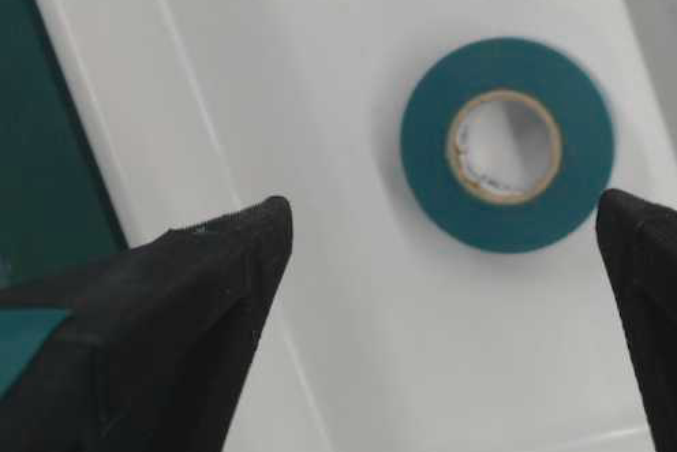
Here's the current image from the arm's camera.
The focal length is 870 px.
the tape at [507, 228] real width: 7.0 cm
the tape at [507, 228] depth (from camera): 28.3 cm
